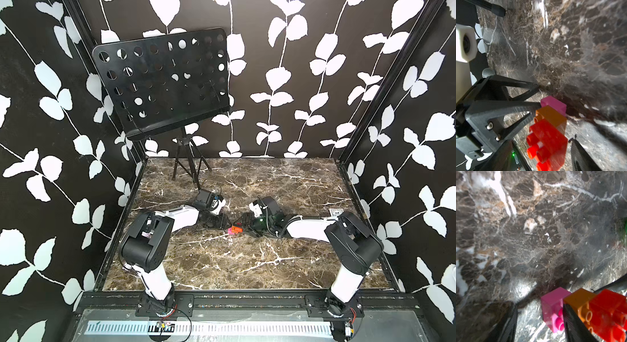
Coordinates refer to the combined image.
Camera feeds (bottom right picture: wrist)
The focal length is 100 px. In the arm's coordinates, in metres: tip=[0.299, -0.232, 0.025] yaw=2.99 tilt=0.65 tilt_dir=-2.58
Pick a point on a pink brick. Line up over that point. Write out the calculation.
Pink brick: pixel (552, 304)
Where the gripper would land: (532, 301)
Offset right in the image ≈ 0.014 m
Offset up in the image ≈ 0.003 m
Image right, in the arm's axes = (cos(yaw), sin(yaw)) = (cos(2.99), sin(2.99)) = (-0.989, 0.151)
Image up, in the arm's axes = (-sin(yaw), cos(yaw)) = (-0.151, -0.989)
Move = offset right * image right + offset up * image up = 0.014 * (-0.989, 0.151) + 0.003 * (-0.151, -0.989) = (-0.014, -0.001) m
Goal = tip + move = (0.299, -0.232) + (-0.014, -0.001) = (0.285, -0.233) m
Length of the move = sqrt((-0.014)^2 + (-0.001)^2) = 0.014 m
Lined up before the move (within 0.02 m)? 0.014 < 0.02, so yes
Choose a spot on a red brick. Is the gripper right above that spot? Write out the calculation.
Red brick: pixel (611, 311)
Where the gripper would land: (532, 301)
Offset right in the image ≈ 0.048 m
Offset up in the image ≈ 0.004 m
Image right, in the arm's axes = (cos(yaw), sin(yaw)) = (cos(2.99), sin(2.99)) = (-0.989, 0.151)
Image up, in the arm's axes = (-sin(yaw), cos(yaw)) = (-0.151, -0.989)
Move = offset right * image right + offset up * image up = 0.048 * (-0.989, 0.151) + 0.004 * (-0.151, -0.989) = (-0.048, 0.003) m
Goal = tip + move = (0.299, -0.232) + (-0.048, 0.003) = (0.251, -0.229) m
Length of the move = sqrt((-0.048)^2 + 0.003^2) = 0.048 m
Lined up (within 0.02 m)? 0.048 >= 0.02, so no
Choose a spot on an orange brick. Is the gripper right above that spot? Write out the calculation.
Orange brick: pixel (578, 298)
Where the gripper would land: (532, 301)
Offset right in the image ≈ 0.036 m
Offset up in the image ≈ 0.008 m
Image right, in the arm's axes = (cos(yaw), sin(yaw)) = (cos(2.99), sin(2.99)) = (-0.989, 0.151)
Image up, in the arm's axes = (-sin(yaw), cos(yaw)) = (-0.151, -0.989)
Move = offset right * image right + offset up * image up = 0.036 * (-0.989, 0.151) + 0.008 * (-0.151, -0.989) = (-0.037, -0.002) m
Goal = tip + move = (0.299, -0.232) + (-0.037, -0.002) = (0.262, -0.234) m
Length of the move = sqrt((-0.037)^2 + (-0.002)^2) = 0.037 m
Lined up (within 0.02 m)? 0.037 >= 0.02, so no
